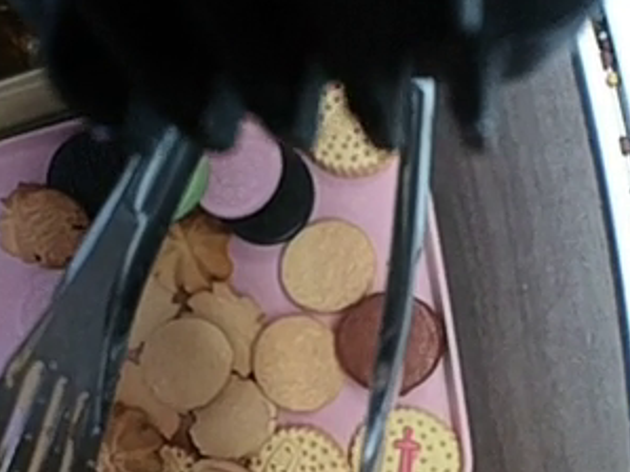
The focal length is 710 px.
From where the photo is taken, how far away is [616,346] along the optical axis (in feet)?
0.961

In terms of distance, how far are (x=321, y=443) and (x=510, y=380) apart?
0.088 m

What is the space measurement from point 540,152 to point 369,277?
96 millimetres

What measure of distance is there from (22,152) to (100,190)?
6.5cm

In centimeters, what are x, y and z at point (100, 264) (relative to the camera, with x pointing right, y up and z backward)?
(-3.6, -0.5, -11.5)

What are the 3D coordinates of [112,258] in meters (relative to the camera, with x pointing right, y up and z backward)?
(-0.034, -0.004, -0.118)

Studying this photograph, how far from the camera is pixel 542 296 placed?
303mm

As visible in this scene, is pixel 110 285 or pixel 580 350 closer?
pixel 110 285

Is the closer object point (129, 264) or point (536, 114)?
point (129, 264)

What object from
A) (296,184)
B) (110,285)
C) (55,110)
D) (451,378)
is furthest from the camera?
(55,110)

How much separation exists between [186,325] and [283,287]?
1.85 inches

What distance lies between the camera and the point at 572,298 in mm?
300

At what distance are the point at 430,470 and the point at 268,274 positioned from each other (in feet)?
0.377

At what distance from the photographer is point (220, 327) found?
31.5 centimetres

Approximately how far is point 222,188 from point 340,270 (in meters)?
0.064

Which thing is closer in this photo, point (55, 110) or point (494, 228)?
point (494, 228)

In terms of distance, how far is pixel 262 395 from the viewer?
307mm

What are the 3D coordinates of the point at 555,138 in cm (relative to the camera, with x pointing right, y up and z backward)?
(11.0, 4.4, -31.0)

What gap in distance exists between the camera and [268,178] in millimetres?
313

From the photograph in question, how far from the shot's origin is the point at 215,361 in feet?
1.012

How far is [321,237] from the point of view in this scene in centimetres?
31.8

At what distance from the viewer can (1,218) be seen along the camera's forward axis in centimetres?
36.0

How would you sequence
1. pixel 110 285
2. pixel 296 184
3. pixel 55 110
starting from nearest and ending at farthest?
1. pixel 110 285
2. pixel 296 184
3. pixel 55 110
